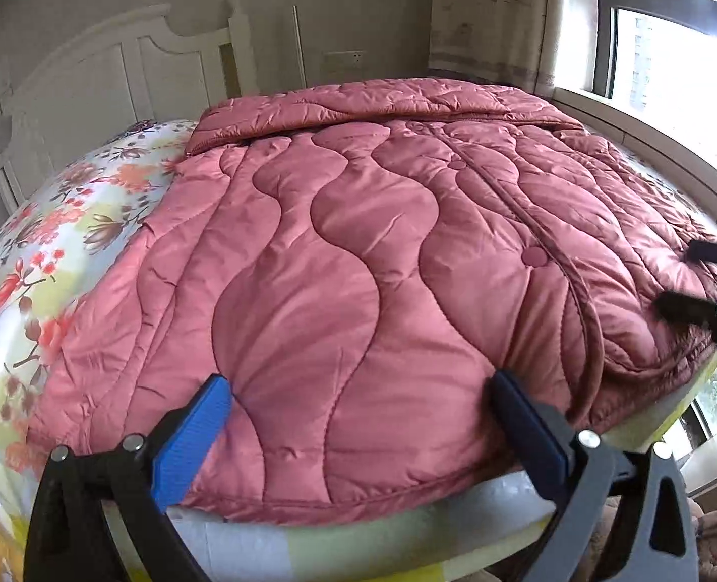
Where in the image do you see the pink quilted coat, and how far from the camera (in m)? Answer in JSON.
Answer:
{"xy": [361, 241], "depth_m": 0.157}

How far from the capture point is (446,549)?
0.271 feet

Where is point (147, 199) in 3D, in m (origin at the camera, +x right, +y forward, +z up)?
(-0.237, 0.281, 0.103)

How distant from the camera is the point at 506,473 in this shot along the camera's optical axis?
87 millimetres

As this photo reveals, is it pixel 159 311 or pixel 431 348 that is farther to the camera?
pixel 159 311

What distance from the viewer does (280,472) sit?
88 millimetres

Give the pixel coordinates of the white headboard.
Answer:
(109, 69)

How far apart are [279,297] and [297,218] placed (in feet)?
0.208

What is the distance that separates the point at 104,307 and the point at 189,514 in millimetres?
119

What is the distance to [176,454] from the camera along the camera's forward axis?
66 mm

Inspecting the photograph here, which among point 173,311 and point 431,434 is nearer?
point 431,434

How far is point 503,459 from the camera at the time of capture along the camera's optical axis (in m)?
0.089

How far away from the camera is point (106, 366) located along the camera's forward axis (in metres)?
0.108

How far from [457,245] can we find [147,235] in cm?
19.4

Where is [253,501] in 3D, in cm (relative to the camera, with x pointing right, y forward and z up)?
(-3.6, 8.3, -7.1)

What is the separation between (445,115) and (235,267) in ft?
0.965

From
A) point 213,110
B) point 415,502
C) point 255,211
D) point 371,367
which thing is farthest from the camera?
point 213,110

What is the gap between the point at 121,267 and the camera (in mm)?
152

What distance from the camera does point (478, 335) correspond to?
113mm

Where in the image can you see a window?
(673, 49)

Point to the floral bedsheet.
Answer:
(58, 241)
